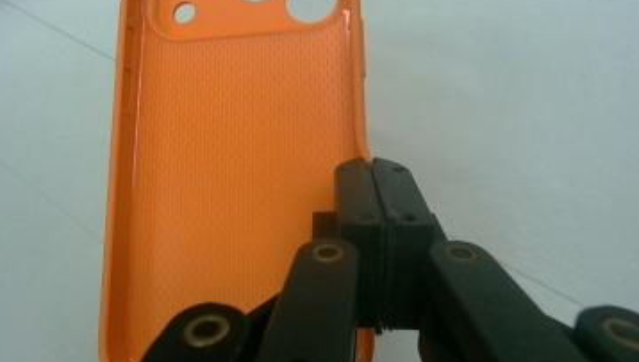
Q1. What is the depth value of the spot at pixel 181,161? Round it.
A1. 16 centimeters

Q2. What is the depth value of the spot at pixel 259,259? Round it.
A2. 14 centimeters

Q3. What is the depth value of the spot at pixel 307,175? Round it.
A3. 15 centimeters

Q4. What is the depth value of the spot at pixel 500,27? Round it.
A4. 21 centimeters

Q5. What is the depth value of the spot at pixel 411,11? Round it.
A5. 23 centimeters

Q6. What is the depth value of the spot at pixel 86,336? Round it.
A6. 19 centimeters

